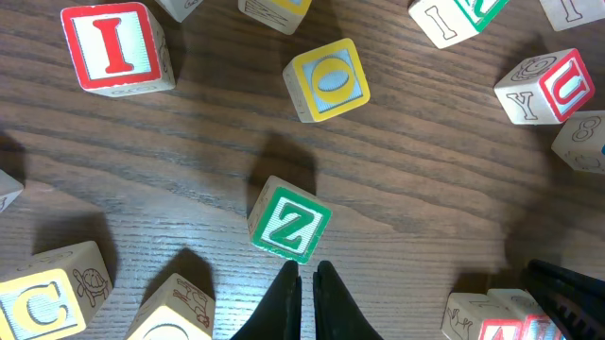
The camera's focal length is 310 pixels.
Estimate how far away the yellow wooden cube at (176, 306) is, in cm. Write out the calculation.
Physical span ≈ 3.4 cm
Edges: (142, 306), (214, 306)
Span in pixels = 214 - 142 = 72 px
Depth = focal length × physical span / span in pixels = 310 × 3.4 / 72 = 14.6 cm
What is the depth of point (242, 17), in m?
0.15
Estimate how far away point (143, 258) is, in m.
0.16
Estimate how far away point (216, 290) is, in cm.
16.9
